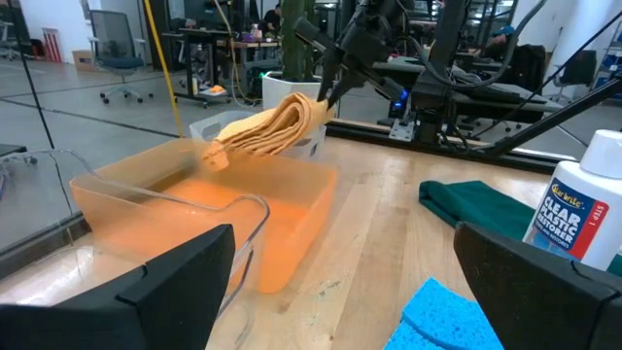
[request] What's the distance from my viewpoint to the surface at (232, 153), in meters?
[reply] 0.459 m
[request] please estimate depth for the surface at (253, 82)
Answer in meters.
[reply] 3.680 m
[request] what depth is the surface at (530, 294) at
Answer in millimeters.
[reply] 74 mm
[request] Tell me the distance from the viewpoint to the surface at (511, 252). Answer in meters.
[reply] 0.080 m
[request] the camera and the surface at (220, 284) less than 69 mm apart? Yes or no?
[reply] no
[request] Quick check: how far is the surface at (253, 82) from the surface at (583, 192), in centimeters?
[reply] 374.4 cm
